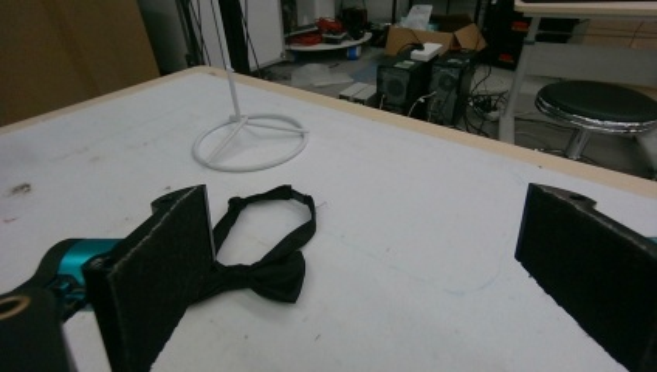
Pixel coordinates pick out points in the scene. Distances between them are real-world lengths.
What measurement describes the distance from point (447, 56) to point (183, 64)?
1.679m

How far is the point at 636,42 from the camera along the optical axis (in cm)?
177.2

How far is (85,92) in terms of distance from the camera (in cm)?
171.7

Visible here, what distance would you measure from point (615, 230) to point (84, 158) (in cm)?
48.0

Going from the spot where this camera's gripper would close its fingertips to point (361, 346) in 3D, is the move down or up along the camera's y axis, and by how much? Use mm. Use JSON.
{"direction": "down", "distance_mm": 91}

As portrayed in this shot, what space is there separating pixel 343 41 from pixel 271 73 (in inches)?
28.79

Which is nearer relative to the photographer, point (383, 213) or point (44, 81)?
point (383, 213)

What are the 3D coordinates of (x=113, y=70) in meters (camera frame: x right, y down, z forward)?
(-1.134, -0.609, 1.770)

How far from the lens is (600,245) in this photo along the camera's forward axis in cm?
6.9

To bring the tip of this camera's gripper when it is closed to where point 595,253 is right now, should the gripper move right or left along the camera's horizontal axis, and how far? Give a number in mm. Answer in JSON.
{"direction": "right", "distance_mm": 47}

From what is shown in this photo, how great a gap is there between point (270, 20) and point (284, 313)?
8.195 feet

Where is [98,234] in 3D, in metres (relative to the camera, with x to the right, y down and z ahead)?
(-0.199, 0.043, 0.289)

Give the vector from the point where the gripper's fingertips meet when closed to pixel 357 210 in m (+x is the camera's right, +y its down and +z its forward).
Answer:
(0.017, 0.016, 0.193)

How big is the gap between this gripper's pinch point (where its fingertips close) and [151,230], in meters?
0.064

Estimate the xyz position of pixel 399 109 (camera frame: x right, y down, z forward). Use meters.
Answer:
(0.349, -0.375, 1.660)

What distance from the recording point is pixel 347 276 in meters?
0.245

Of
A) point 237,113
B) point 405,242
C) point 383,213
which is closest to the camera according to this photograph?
point 405,242

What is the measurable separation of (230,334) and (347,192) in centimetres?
16.4

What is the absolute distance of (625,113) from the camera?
0.939m

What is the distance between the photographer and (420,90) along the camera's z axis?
1.683 m

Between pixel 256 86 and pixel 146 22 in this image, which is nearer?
pixel 256 86

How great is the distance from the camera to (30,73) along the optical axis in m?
1.532

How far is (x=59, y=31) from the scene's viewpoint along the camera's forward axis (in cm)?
154.8

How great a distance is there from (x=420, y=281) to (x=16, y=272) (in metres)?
0.308

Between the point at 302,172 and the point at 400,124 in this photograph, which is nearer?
the point at 302,172

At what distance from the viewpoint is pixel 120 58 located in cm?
177.3

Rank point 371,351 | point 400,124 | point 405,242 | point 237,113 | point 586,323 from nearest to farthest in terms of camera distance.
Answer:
point 586,323 < point 371,351 < point 405,242 < point 237,113 < point 400,124
